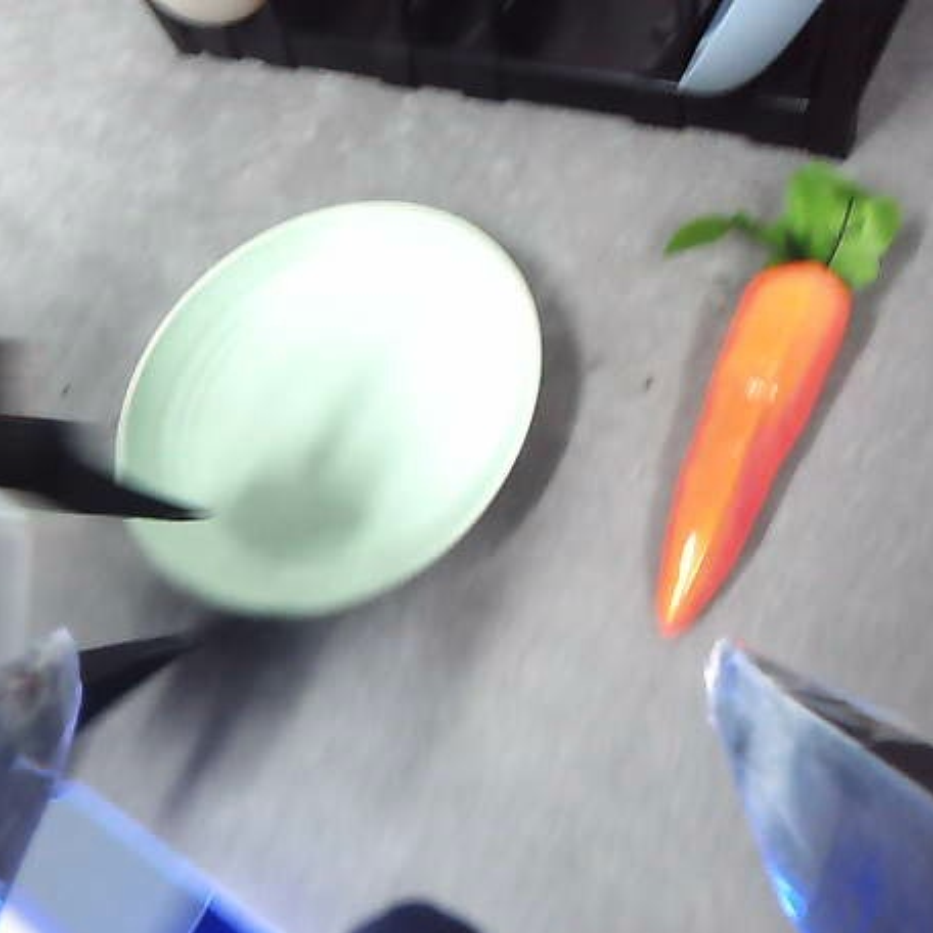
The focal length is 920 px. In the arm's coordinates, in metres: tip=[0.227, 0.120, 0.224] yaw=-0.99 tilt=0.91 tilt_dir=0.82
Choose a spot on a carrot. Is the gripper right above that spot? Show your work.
Carrot: at (831, 236)
Going straight down, the gripper lands at: (577, 861)
Error right in the image ≈ 0.119 m
Error up in the image ≈ 0.212 m
Image right, in the arm's axes = (cos(yaw), sin(yaw)) = (cos(-0.99), sin(-0.99)) = (0.549, -0.836)
Image up, in the arm's axes = (-sin(yaw), cos(yaw)) = (0.836, 0.549)
Move = error right × image right + error up × image up = 0.119 × (0.549, -0.836) + 0.212 × (0.836, 0.549) = (0.243, 0.017) m
New position = tip + move = (0.227, 0.120) + (0.243, 0.017) = (0.470, 0.137) m
Length of the move = √(0.243² + 0.017²) = 0.244 m
Lined up (within 0.02 m)? 0.244 ≥ 0.02, so no
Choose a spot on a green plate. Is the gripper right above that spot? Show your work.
Green plate: at (336, 389)
Going straight down, the gripper lands at: (577, 861)
Error right in the image ≈ -0.092 m
Error up in the image ≈ 0.205 m
Image right, in the arm's axes = (cos(yaw), sin(yaw)) = (cos(-0.99), sin(-0.99)) = (0.549, -0.836)
Image up, in the arm's axes = (-sin(yaw), cos(yaw)) = (0.836, 0.549)
Move = error right × image right + error up × image up = -0.092 × (0.549, -0.836) + 0.205 × (0.836, 0.549) = (0.121, 0.189) m
New position = tip + move = (0.227, 0.120) + (0.121, 0.189) = (0.348, 0.309) m
Length of the move = √(0.121² + 0.189²) = 0.224 m
Lined up (within 0.02 m)? 0.224 ≥ 0.02, so no
